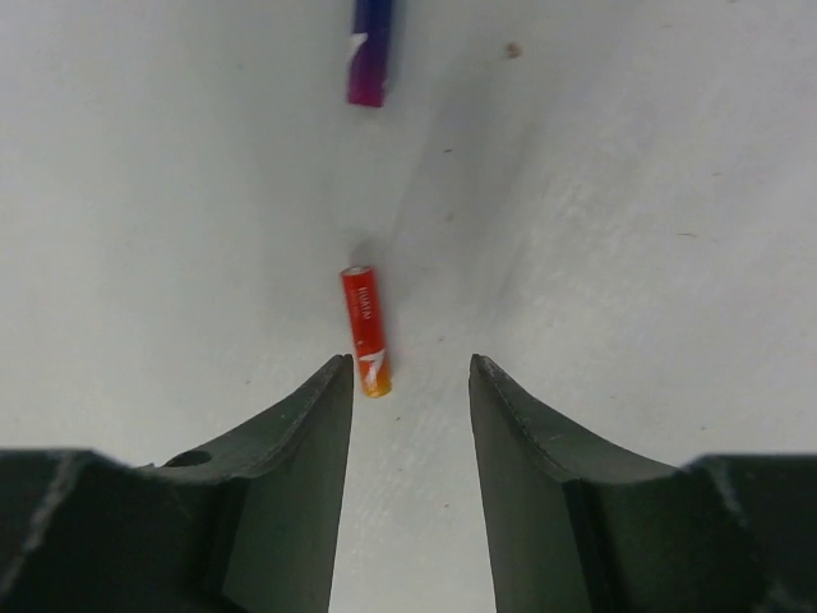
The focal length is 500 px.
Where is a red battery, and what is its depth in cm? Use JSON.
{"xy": [363, 330], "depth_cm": 15.8}
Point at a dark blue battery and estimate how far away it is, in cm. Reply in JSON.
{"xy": [372, 49], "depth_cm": 12.7}
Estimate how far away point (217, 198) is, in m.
0.152
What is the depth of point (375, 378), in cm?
16.4
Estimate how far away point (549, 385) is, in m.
0.172
